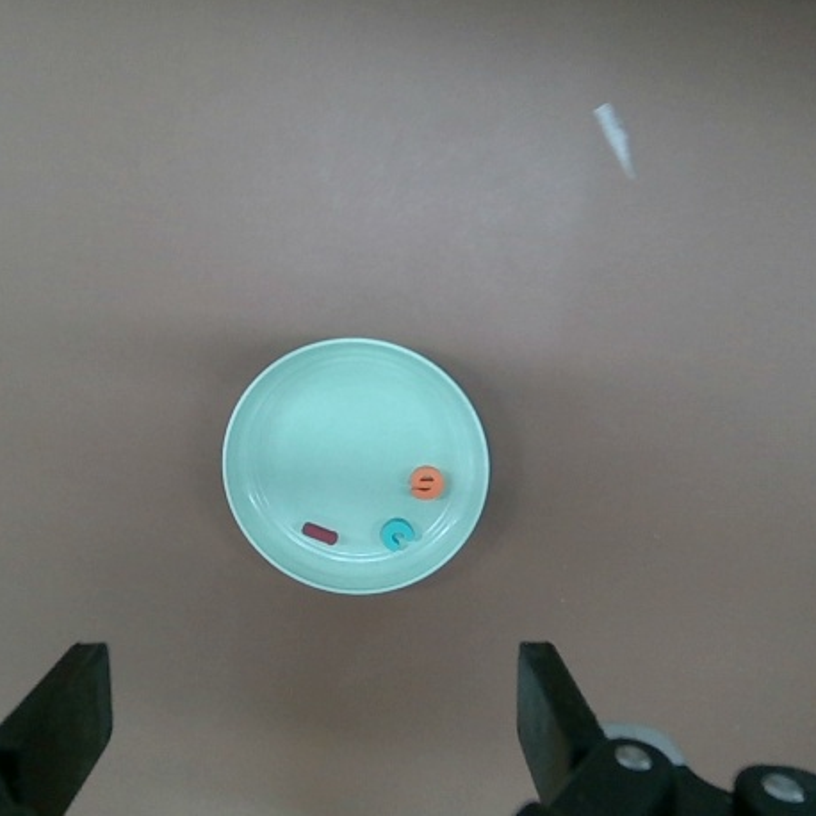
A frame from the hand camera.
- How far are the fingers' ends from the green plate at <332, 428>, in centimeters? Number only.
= 37.0
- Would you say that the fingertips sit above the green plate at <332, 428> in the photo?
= no
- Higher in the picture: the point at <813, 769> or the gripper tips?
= the gripper tips
